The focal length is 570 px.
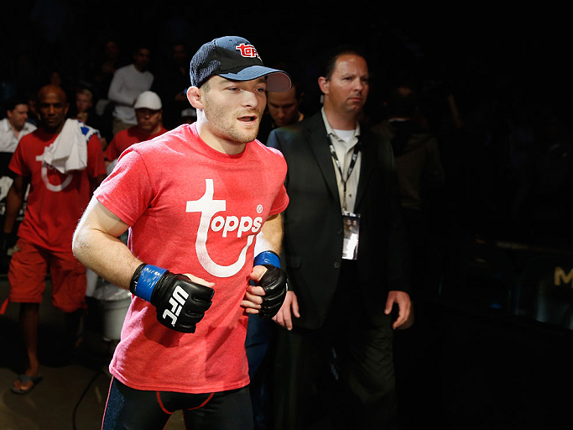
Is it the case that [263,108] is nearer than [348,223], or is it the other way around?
[263,108]

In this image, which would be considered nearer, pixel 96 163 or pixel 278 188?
pixel 278 188

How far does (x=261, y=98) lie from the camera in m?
1.88

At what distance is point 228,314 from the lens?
1943 mm

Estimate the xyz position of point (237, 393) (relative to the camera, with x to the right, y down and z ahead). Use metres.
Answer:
(-0.17, 0.63, 2.00)

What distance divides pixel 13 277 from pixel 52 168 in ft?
2.72

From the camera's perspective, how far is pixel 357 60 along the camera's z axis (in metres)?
2.87

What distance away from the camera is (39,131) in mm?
4198

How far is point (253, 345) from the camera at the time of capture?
328 cm

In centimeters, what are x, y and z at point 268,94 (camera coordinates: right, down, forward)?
(-12, -85, 404)

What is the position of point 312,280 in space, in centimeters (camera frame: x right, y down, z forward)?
(13, 32, 278)

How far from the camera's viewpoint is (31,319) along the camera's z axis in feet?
13.5

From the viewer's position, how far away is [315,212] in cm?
278

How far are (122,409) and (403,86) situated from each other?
3695 millimetres

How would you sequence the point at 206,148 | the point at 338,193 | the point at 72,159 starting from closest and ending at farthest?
1. the point at 206,148
2. the point at 338,193
3. the point at 72,159

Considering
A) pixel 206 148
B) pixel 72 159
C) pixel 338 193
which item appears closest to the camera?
pixel 206 148

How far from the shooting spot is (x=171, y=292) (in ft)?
5.32

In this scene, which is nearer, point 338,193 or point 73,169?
point 338,193

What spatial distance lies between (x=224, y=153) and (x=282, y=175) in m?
0.29

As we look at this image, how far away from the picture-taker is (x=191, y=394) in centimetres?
188

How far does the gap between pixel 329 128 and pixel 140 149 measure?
1392 millimetres

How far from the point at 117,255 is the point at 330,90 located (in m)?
1.60

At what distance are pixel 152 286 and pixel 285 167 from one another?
0.73 m
